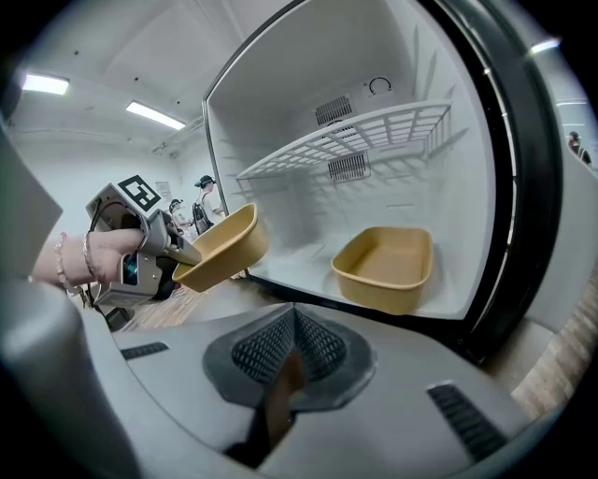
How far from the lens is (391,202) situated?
27.6cm

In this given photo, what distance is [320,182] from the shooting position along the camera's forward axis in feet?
1.187

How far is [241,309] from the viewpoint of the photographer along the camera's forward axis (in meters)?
0.272

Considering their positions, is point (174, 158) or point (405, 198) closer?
point (405, 198)

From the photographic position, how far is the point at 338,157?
1.022 feet

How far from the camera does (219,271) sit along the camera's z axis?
0.168 m

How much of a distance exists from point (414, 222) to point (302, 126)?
367 mm

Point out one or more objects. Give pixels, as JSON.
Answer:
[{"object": "held container", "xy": [219, 249]}]

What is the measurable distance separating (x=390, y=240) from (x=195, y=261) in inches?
13.92

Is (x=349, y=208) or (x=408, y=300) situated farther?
(x=349, y=208)

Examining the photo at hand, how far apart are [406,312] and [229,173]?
372 mm

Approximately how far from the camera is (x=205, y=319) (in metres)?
0.250

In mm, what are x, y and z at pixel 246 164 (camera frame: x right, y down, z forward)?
(-118, -165, 300)

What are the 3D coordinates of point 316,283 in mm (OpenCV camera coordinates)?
(32, 80, 224)

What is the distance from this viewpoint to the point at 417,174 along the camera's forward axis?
22.3cm

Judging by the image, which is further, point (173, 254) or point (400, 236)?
point (400, 236)

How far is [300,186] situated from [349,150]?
0.187 metres

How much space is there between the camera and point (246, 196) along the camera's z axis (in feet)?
1.001
